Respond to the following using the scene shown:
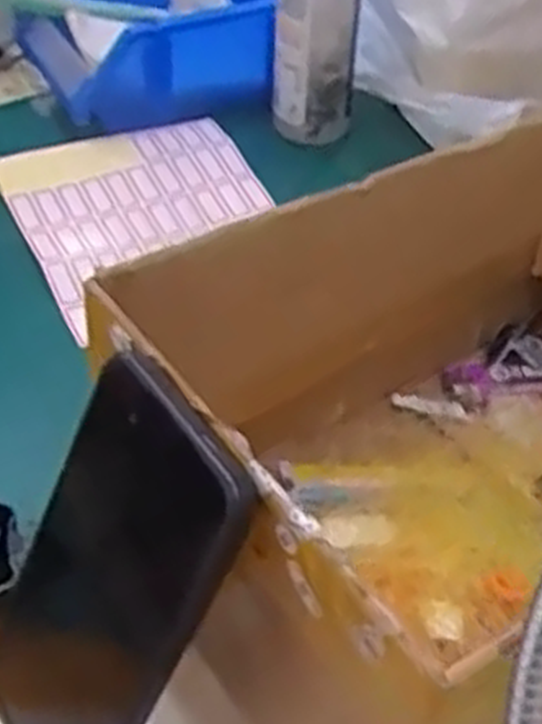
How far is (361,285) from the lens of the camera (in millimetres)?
458

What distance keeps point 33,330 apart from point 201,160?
191 millimetres

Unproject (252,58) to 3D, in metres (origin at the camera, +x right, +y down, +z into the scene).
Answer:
(-0.013, -0.213, 0.755)

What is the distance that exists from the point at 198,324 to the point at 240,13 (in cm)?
37.6

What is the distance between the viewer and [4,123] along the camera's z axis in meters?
0.733

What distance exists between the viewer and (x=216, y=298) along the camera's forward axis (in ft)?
1.335

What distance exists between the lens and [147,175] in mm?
683

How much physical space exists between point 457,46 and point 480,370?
0.757 ft

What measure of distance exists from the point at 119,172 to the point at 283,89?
0.130 m

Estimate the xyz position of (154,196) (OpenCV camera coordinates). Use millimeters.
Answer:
(-74, -104, 681)

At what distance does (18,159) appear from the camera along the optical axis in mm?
682

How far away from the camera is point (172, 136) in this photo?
70.2 centimetres

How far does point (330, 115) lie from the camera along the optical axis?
718 mm

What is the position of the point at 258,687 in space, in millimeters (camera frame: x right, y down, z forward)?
(-5, 127, 411)

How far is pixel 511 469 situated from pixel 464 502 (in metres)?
0.037

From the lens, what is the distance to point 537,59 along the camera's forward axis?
0.686m

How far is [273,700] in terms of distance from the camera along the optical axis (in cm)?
40.2

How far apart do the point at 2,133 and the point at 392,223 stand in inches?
14.18
